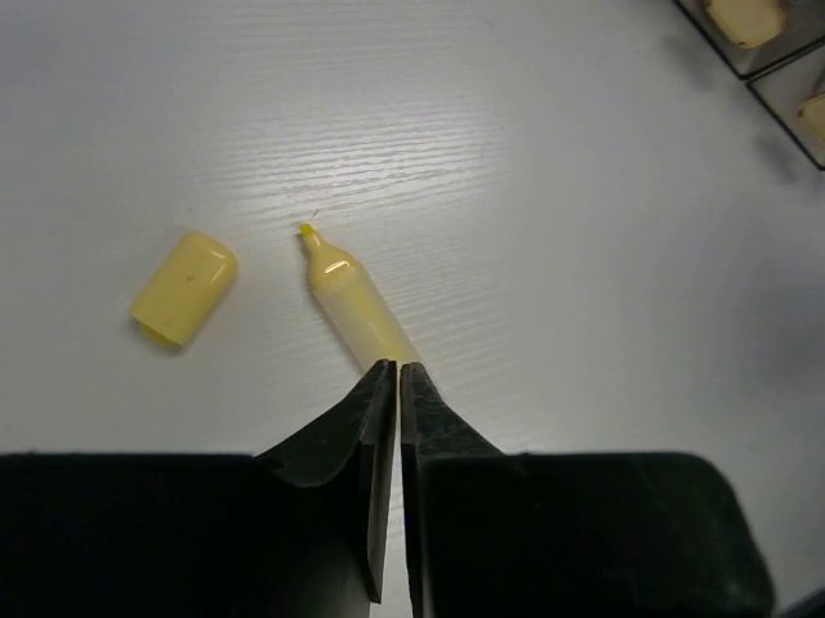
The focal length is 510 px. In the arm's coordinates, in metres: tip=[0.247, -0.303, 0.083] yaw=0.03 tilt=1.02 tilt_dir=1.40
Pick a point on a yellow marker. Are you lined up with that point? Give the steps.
Yellow marker: at (344, 290)
Spot straight below the gripper: (351, 369)
Gap right in the image ≈ -0.006 m
Gap up in the image ≈ 0.033 m
Image right, in the arm's axes = (cos(yaw), sin(yaw)) = (cos(0.03), sin(0.03)) = (1.000, 0.030)
Image up, in the arm's axes = (-sin(yaw), cos(yaw)) = (-0.030, 1.000)
Move = gap right × image right + gap up × image up = -0.006 × (1.000, 0.030) + 0.033 × (-0.030, 1.000) = (-0.007, 0.033) m
New position = tip + move = (0.247, -0.303) + (-0.007, 0.033) = (0.240, -0.270) m
Distance to move = √((-0.007)² + 0.033²) = 0.034 m
Lined up (within 0.02 m)? 0.034 ≥ 0.02, so no
